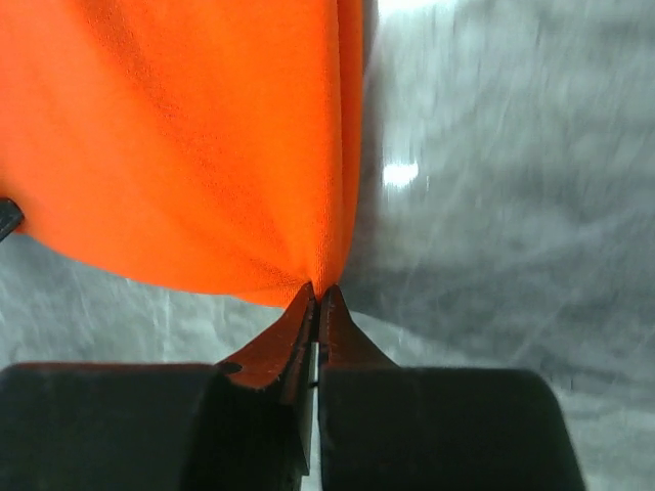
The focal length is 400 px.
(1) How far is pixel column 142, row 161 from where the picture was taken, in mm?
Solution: 155
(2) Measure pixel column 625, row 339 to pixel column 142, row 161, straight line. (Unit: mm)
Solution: 171
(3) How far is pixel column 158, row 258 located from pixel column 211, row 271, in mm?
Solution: 32
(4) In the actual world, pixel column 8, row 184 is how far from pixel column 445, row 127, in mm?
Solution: 239
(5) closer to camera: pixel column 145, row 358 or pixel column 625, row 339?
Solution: pixel column 625, row 339
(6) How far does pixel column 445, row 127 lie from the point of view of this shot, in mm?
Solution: 106
